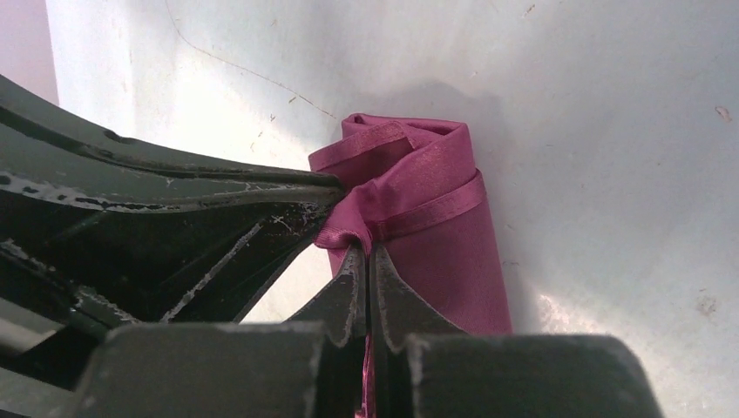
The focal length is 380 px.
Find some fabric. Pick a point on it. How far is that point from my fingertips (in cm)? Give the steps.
Where the fingertips would meet: at (368, 251), depth ≈ 14.9 cm
Fabric: at (414, 208), depth ≈ 13.3 cm
Ahead = object depth - fingertip depth = 13.3 - 14.9 = -1.6 cm
Right of the fingertips ≈ 1.6 cm
Down from the fingertips ≈ -1.7 cm
Distance = √(ahead² + right² + down²) = √((-1.6)² + 1.6² + (-1.7)²) = 2.8 cm
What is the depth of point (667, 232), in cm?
10.7
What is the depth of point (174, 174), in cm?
11.3
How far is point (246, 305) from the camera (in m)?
0.137
